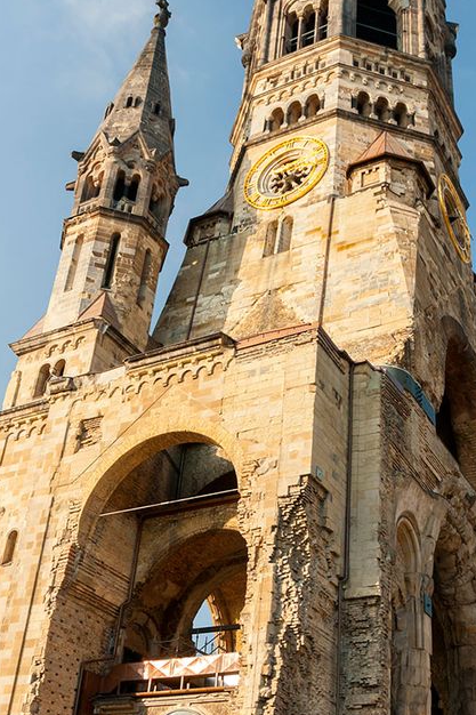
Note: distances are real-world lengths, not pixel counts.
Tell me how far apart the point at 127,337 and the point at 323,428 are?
9.72 m

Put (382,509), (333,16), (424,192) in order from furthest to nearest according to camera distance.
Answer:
(333,16)
(424,192)
(382,509)

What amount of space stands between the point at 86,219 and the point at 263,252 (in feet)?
19.3

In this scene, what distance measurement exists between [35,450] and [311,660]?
1055 centimetres

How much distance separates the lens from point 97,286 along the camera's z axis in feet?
97.7

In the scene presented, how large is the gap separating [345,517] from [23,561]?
326 inches

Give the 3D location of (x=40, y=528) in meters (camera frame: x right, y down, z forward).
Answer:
(-4.97, 4.29, 23.75)

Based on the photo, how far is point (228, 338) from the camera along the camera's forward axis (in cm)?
2351

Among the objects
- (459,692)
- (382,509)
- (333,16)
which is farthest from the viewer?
(333,16)

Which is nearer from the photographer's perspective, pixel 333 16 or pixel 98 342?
pixel 98 342

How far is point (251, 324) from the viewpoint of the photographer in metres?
29.1

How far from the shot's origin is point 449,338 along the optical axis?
102 feet

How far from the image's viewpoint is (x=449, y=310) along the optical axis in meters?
30.4

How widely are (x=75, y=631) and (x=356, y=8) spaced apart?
2867cm

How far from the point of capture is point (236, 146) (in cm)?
3961

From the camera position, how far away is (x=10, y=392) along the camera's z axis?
28343 mm

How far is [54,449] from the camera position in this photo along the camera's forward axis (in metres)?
25.0

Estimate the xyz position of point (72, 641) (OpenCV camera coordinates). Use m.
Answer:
(-3.88, 6.64, 21.94)

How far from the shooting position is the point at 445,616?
28002mm

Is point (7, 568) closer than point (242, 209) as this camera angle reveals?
Yes

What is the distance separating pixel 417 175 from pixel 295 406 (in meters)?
13.6

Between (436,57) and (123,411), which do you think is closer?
(123,411)

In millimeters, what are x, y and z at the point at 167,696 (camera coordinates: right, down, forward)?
(-1566, 7461, 20518)
